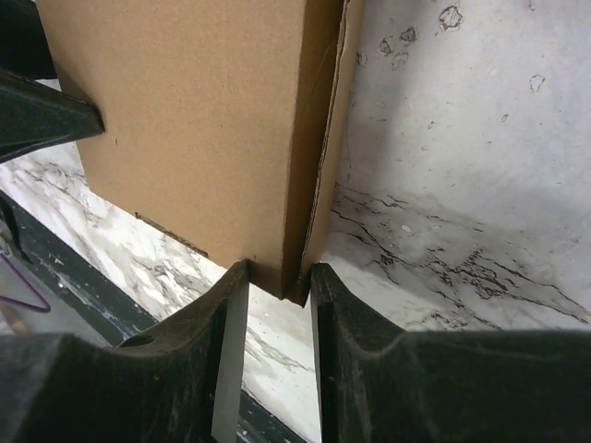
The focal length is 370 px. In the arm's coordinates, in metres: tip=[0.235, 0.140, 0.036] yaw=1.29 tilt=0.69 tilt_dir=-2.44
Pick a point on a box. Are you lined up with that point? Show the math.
Box: pixel (216, 94)
Spot straight below the gripper: (280, 267)
Error right in the image ≈ -0.014 m
Error up in the image ≈ 0.069 m
Image right, in the arm's axes = (cos(yaw), sin(yaw)) = (cos(1.29), sin(1.29)) = (0.277, 0.961)
Image up, in the arm's axes = (-sin(yaw), cos(yaw)) = (-0.961, 0.277)
Move = error right × image right + error up × image up = -0.014 × (0.277, 0.961) + 0.069 × (-0.961, 0.277) = (-0.070, 0.006) m
New position = tip + move = (0.235, 0.140) + (-0.070, 0.006) = (0.165, 0.146) m
Distance to move = √((-0.070)² + 0.006²) = 0.070 m
Lined up (within 0.02 m)? 0.070 ≥ 0.02, so no
